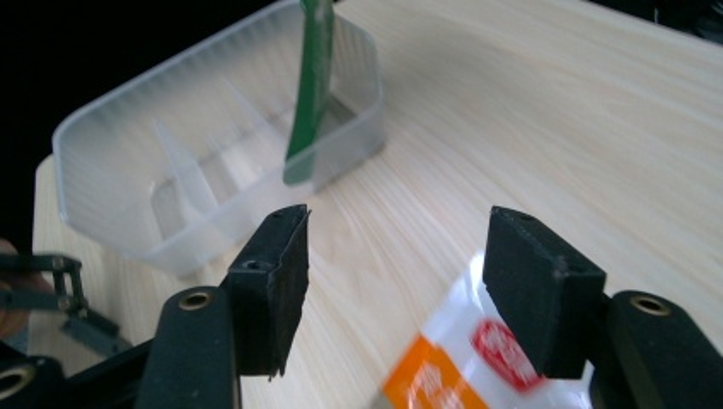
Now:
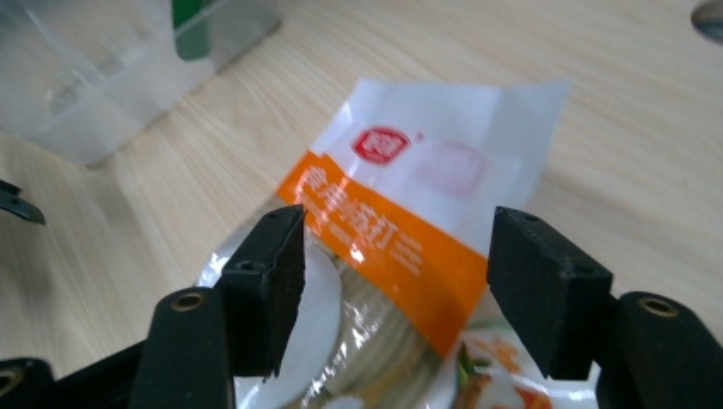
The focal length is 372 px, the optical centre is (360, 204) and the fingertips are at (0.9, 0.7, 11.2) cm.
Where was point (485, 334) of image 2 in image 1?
out of view
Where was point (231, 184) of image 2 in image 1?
[322, 335]
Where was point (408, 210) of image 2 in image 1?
out of view
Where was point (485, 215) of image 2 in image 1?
out of view
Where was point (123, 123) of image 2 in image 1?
[219, 241]
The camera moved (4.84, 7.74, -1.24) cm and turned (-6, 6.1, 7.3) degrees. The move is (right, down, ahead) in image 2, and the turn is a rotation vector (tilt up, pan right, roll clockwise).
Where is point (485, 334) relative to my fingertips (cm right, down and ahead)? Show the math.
Match in image 1: out of view, so can't triangulate
Estimated depth ≈ 13.7 cm
Right of the camera = (x − centre x) × depth ÷ focal length = (485 − 360) × 13.7 ÷ 372 = 4.6 cm
Down from the camera = (y − centre y) × depth ÷ focal length = (334 − 204) × 13.7 ÷ 372 = 4.8 cm
From the fingertips = (right, down, depth) − fingertips = (4.6, 4.8, 13.7) − (0.9, 0.7, 11.2) = (3.7, 4.1, 2.5) cm
Between the fingers? no
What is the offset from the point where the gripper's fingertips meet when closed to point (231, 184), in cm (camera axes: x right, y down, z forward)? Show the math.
Match in image 1: (322, 335)
Lens distortion: small
With the camera's turn undone = (322, 335) rotated by (6, -6.1, -7.3) degrees = (298, 300)
Shift in y = 300 − 184 = 116 px
Pixels from centre = 300 − 204 = 96 px
Depth = (focal length × move down − pixels from centre × move ahead) ÷ shift = (372 × 7.74 − 96 × (-1.24)) ÷ 116 = (2879.28 − (-119.04)) ÷ 116 = 2998.32 ÷ 116 = 25.8 cm
Right of the camera = (x − centre x) × depth ÷ focal length = (231 − 360) × 25.8 ÷ 372 = -8.9 cm
Down from the camera = (y − centre y) × depth ÷ focal length = (184 − 204) × 25.8 ÷ 372 = -1.4 cm
From the fingertips = (right, down, depth) − fingertips = (-8.9, -1.4, 25.8) − (0.9, 0.7, 11.2) = (-9.8, -2.1, 14.6) cm
Between the fingers? no
